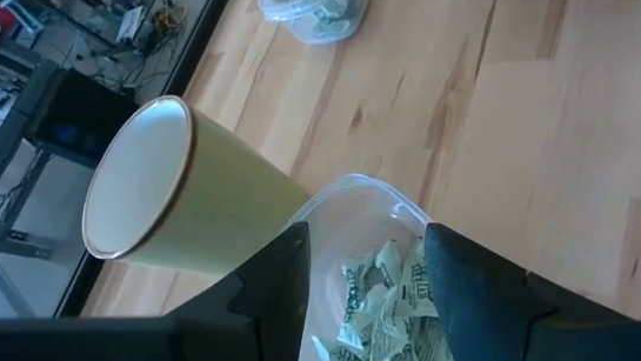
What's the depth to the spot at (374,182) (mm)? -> 203 millimetres
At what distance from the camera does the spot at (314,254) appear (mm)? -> 264 millimetres
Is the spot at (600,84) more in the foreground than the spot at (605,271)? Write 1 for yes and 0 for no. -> 0
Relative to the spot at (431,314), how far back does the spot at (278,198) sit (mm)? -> 64 millimetres
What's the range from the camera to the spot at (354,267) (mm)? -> 228 millimetres
